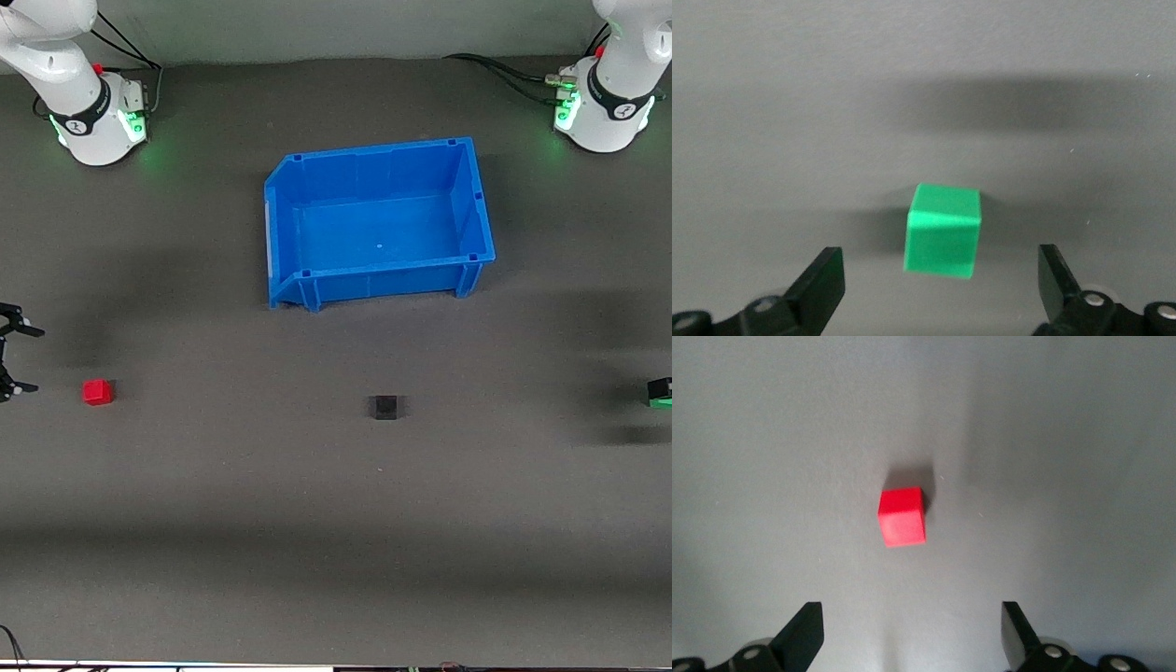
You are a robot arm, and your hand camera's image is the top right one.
**Question:** which direction should the robot hand go, and how much, to face the green cube near <943, 230> straight on
A rough figure will do.
**Answer:** That's 0 mm right and 18 mm up.

